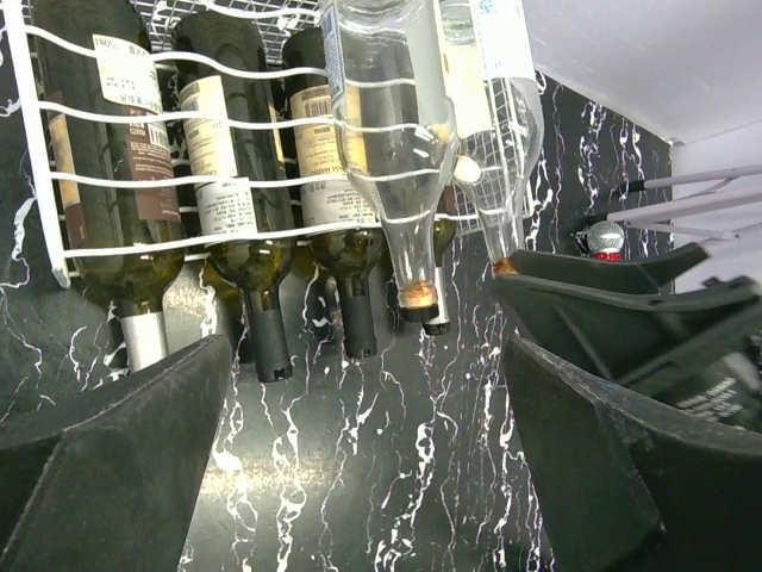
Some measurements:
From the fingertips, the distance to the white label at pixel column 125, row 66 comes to 11.3 inches.
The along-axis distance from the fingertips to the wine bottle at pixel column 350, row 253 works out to 8.2 inches.
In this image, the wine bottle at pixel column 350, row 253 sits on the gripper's left.
